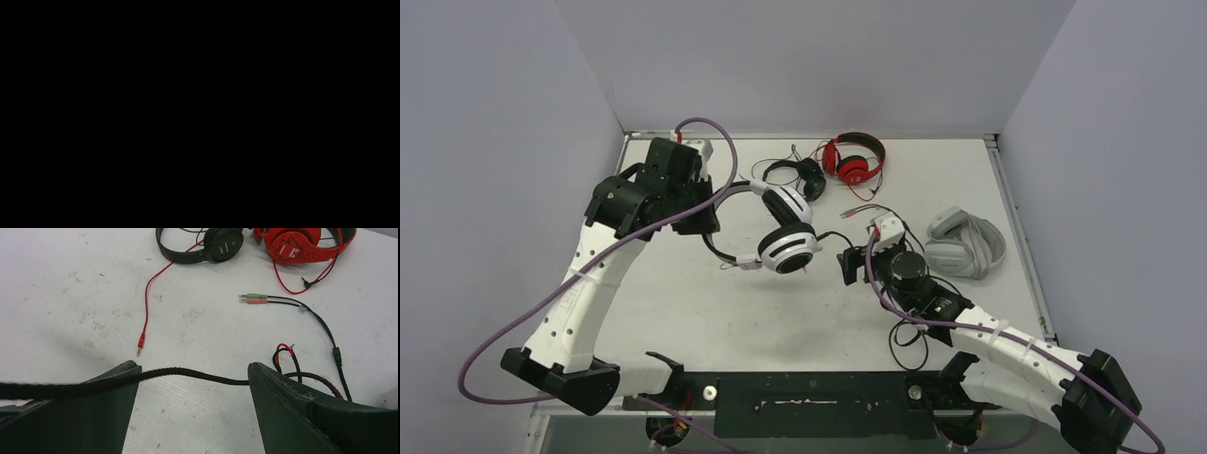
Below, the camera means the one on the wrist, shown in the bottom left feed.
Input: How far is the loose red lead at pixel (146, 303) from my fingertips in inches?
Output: 9.2
